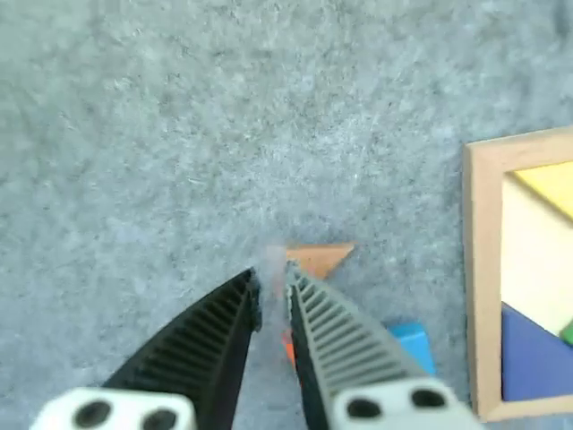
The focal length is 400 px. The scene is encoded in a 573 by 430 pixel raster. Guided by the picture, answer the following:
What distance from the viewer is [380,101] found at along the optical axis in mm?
133

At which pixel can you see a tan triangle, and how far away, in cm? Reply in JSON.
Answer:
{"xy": [318, 258], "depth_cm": 15.2}

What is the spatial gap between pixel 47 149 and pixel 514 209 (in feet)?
0.543

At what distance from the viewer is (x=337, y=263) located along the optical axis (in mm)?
156

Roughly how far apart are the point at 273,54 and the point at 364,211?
63 millimetres

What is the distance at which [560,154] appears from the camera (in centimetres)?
12.8

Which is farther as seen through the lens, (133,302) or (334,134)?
(133,302)

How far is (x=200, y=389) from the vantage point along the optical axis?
0.271 feet

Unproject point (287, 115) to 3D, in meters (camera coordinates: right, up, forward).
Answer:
(0.000, 0.034, 0.135)

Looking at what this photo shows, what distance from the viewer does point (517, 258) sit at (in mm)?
151

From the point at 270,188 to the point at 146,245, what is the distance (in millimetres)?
54

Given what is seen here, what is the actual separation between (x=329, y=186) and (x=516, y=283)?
8.1cm

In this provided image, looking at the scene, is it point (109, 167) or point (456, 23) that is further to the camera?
point (109, 167)

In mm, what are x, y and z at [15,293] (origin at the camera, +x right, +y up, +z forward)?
(-112, -32, 168)

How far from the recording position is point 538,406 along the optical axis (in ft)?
0.557

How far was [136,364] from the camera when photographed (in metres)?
0.086

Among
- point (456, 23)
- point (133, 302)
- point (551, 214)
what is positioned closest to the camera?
point (456, 23)

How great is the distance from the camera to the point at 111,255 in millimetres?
159
